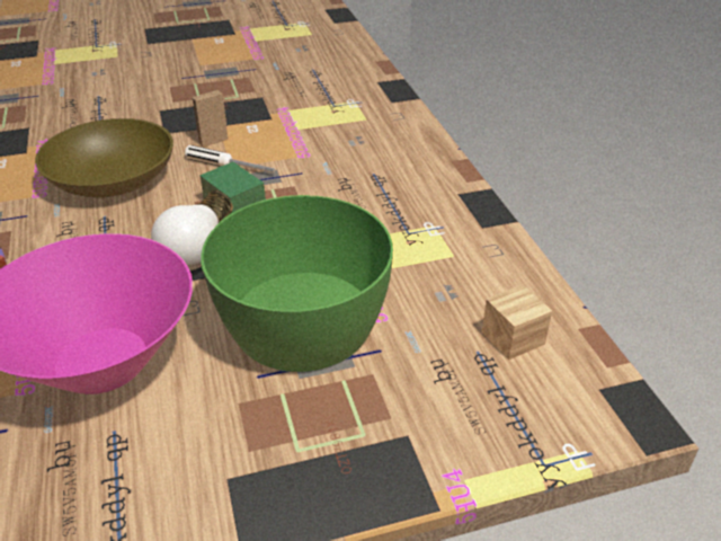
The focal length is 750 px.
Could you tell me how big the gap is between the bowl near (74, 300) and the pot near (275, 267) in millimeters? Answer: 9 mm.
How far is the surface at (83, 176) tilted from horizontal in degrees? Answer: 1°.
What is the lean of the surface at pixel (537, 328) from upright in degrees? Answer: 0°.
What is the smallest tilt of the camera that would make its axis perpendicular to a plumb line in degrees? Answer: 39°.
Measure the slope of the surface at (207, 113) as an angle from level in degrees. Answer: 90°.
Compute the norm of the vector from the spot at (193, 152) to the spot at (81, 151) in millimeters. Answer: 115 mm.
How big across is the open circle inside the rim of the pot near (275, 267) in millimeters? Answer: 136 mm.
